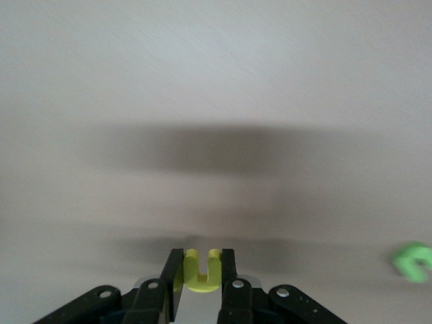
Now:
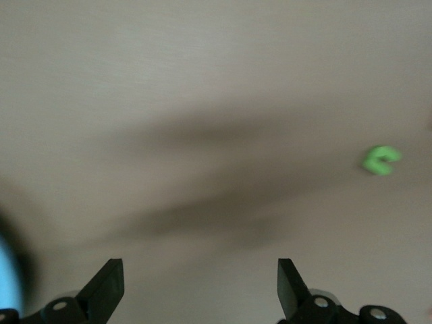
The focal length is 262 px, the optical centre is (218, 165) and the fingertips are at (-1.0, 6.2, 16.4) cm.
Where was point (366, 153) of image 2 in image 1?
[402, 248]
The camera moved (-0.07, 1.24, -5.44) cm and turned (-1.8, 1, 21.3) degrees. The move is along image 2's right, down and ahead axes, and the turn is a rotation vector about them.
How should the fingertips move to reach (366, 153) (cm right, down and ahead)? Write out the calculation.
Same point in image 1: (402, 248)
Lens distortion: small
Without the rotation = (402, 248) rotated by (1.8, -1, -21.3) degrees = (410, 168)
Parallax in x = 410 - 366 = 44 px
Pixels from centre = 410 - 218 = 192 px
Depth = (focal length × move right - pixels from centre × move ahead) / parallax = (262 × (-0.07) - 192 × (-5.44)) / 44 = (-18.34 - (-1044.48)) / 44 = 1026.14 / 44 = 23.3 cm
Right of the camera ≈ 13.4 cm
Down from the camera ≈ -1.0 cm
Offset = (right, down, depth) - fingertips = (13.4, -1.0, 23.3) - (-1.0, 6.2, 16.4) = (14.4, -7.2, 6.9) cm
Between the fingers? no
